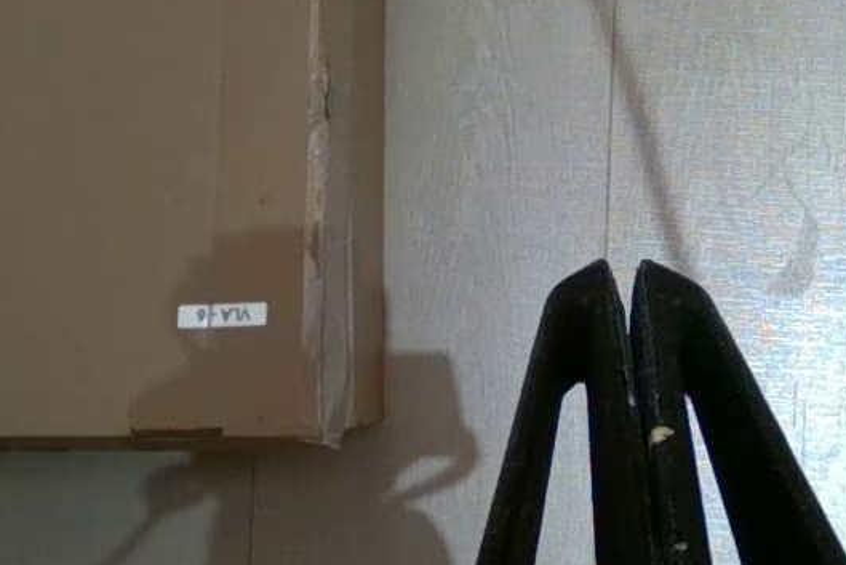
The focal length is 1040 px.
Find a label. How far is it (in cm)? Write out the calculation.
Pixel: (205, 316)
Opposite edges: (176, 317), (265, 314)
Apparent size = √((265 - 176)² + (317 - 314)²) = 89 px
Physical size ≈ 4.1 cm
Depth = focal length · physical size / apparent size = 1040 · 4.1 / 89 = 47.9 cm
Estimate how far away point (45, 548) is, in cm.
62.4
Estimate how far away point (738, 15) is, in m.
0.621
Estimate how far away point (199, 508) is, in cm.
62.1
